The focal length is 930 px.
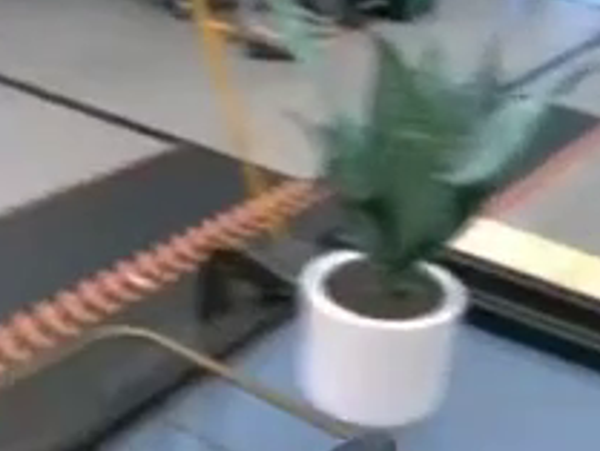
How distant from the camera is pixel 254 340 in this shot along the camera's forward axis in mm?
637

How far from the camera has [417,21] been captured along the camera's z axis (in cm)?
486.3

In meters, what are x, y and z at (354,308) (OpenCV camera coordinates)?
(0.035, 0.051, 0.573)

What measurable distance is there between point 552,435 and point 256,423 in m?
0.180

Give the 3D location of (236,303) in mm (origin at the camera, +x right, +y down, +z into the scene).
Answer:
(-41, 55, 675)

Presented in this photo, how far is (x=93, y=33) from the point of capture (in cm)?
440.7

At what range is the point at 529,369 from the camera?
2.015 ft

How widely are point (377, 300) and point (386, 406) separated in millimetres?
65

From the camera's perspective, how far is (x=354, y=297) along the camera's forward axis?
1.887 feet

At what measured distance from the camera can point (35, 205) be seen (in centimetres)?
287.3

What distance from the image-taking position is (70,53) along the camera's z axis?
413.3 centimetres

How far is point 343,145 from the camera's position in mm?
520

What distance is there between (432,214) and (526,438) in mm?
157

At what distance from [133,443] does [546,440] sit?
240 mm

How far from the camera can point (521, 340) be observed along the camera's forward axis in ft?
2.122

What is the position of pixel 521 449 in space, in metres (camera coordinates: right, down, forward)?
(0.132, 0.134, 0.537)
